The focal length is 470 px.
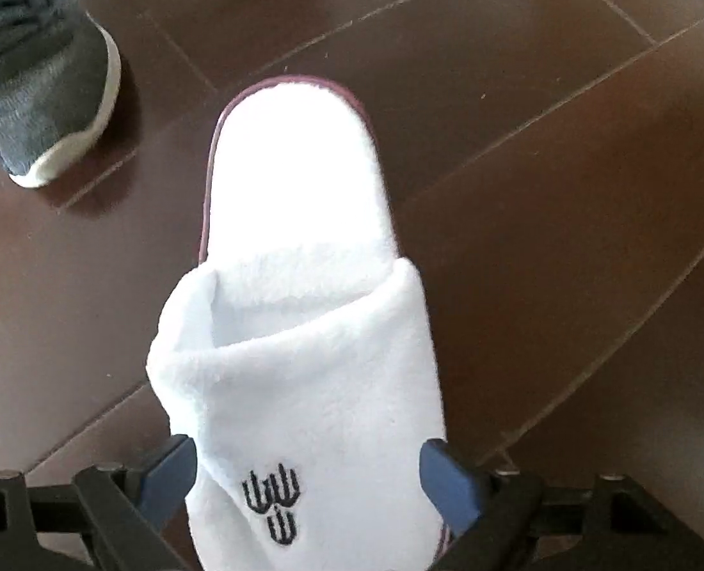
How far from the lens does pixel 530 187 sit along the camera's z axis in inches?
8.90

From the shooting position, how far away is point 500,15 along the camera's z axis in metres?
0.26

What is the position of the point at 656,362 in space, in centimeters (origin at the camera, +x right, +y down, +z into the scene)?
(15.3, 3.4, 19.7)

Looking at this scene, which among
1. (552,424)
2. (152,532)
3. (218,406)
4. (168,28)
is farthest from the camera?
(168,28)

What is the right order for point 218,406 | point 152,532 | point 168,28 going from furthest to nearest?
1. point 168,28
2. point 218,406
3. point 152,532

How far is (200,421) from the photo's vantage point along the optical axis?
5.36 inches

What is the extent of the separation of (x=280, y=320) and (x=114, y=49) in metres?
0.22

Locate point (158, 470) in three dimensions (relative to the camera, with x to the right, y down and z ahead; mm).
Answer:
(-43, 41, 92)

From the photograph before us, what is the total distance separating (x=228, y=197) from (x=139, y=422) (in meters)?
0.12

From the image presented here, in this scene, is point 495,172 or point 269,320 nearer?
point 269,320

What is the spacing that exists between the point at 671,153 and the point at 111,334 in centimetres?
33.8

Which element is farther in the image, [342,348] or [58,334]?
[58,334]

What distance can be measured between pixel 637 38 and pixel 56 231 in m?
0.41

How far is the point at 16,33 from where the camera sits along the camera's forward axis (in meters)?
0.20

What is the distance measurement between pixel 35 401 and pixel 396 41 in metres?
0.29

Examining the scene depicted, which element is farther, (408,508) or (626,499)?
(408,508)

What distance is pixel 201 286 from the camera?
0.501ft

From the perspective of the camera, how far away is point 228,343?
15.2 centimetres

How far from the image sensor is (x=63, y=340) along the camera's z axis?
8.51 inches

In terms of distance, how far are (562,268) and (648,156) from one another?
10.3 cm

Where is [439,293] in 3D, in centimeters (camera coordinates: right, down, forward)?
(4.0, 0.3, 21.3)

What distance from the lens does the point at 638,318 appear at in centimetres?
20.5

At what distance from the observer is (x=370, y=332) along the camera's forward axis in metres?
0.15
